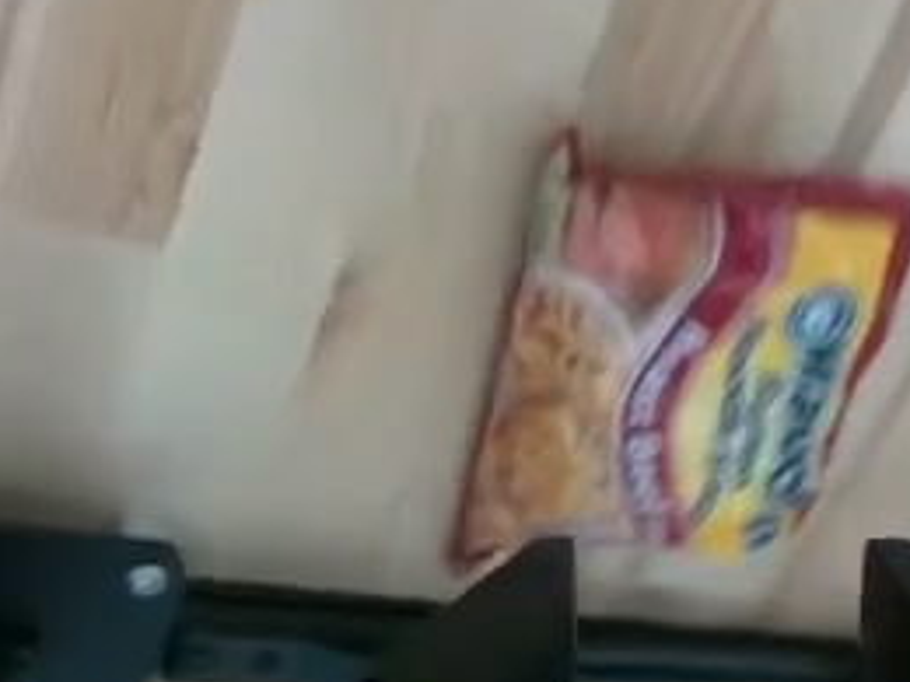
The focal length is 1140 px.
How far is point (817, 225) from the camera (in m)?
0.316
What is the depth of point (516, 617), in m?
0.086
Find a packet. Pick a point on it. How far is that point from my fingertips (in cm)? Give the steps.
Where the fingertips would meet: at (721, 593), depth ≈ 11.0 cm
Packet: at (712, 278), depth ≈ 30.9 cm
Ahead = object depth - fingertip depth = 30.9 - 11.0 = 19.9 cm
Right of the fingertips ≈ 1.6 cm
Down from the fingertips ≈ -5.1 cm
Distance = sqrt(ahead^2 + right^2 + down^2) = sqrt(19.9^2 + 1.6^2 + (-5.1)^2) = 20.6 cm
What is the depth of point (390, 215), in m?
0.304
